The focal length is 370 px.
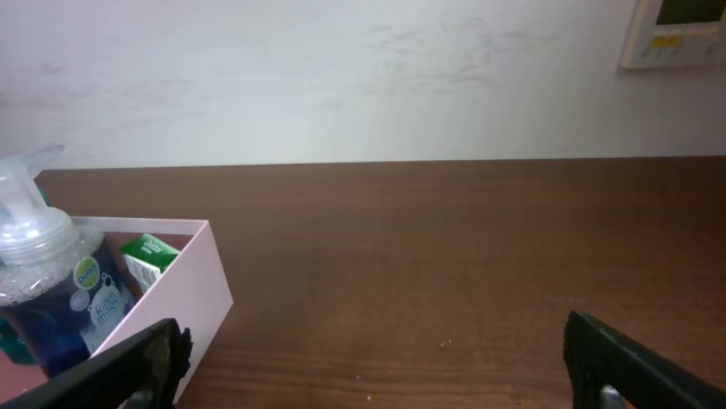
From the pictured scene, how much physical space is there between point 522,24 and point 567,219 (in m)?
0.28

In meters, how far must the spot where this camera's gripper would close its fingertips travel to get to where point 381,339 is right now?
0.23

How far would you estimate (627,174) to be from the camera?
546 millimetres

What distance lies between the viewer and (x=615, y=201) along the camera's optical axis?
1.573ft

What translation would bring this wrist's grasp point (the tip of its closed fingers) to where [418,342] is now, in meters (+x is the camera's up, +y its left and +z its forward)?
(-0.079, -0.048, 0.206)

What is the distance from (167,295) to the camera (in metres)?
0.25

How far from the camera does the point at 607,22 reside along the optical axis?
502mm

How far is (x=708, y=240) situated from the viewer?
0.40 metres

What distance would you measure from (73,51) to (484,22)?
626mm

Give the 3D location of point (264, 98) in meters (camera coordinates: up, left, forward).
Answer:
(0.168, 0.152, 0.588)

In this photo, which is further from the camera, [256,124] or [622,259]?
[256,124]

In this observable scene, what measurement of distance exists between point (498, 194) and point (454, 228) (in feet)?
0.37

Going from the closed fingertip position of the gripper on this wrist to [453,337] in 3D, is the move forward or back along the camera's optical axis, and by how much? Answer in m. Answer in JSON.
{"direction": "forward", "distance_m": 0.208}

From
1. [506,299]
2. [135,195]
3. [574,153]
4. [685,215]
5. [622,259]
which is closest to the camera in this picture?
[506,299]

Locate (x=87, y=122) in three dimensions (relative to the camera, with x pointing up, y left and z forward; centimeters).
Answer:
(13.9, 46.5, 62.4)

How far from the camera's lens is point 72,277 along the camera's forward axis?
9.90 inches

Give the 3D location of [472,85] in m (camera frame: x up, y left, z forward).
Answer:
(0.179, -0.172, 0.559)

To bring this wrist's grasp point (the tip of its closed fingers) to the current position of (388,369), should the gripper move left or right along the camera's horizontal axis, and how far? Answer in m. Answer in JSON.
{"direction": "right", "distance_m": 0.022}

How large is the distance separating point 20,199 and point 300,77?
15.98 inches

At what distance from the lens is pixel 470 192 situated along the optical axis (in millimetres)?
520

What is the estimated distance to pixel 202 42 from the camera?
0.55m

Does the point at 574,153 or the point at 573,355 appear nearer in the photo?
the point at 573,355

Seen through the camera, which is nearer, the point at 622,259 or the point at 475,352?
the point at 475,352

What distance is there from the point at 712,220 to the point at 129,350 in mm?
584

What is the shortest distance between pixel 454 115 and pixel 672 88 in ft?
1.04

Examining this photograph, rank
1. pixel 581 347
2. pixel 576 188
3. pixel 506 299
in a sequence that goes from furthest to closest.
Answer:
pixel 576 188, pixel 506 299, pixel 581 347

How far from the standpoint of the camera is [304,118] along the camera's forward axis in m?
0.60
